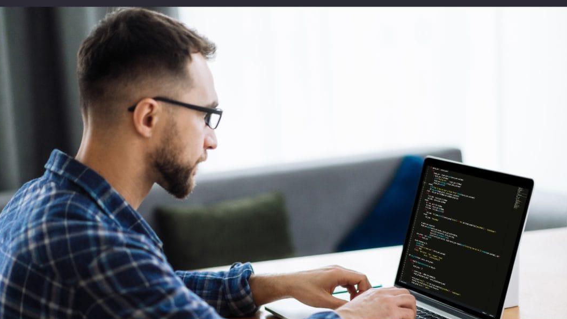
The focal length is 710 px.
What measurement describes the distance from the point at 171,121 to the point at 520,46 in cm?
257

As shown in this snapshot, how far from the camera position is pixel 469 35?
3.43 m

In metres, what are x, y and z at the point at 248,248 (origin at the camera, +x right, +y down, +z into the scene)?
(-0.13, 0.33, 2.62)

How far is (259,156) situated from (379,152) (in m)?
0.53

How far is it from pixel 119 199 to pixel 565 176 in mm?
2696

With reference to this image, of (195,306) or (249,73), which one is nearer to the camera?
(195,306)

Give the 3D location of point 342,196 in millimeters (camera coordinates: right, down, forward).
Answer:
(236, 150, 2836)

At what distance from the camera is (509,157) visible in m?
3.49

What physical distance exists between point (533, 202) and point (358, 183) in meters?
0.76

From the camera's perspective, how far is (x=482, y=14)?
343cm

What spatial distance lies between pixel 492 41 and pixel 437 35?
0.29 metres

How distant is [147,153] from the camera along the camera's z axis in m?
1.27

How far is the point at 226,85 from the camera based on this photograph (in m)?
3.03

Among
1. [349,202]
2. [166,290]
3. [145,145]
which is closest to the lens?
[166,290]

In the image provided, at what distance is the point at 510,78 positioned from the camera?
345 centimetres

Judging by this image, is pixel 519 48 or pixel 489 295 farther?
pixel 519 48

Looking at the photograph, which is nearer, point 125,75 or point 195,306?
point 195,306

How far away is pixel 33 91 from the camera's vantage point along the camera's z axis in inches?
104

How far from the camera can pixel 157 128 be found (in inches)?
49.9

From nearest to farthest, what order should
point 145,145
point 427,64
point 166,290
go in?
point 166,290
point 145,145
point 427,64

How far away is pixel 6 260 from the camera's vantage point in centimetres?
108

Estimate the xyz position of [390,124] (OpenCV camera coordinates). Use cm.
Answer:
(51, -16, 335)

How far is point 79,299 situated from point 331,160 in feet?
6.28
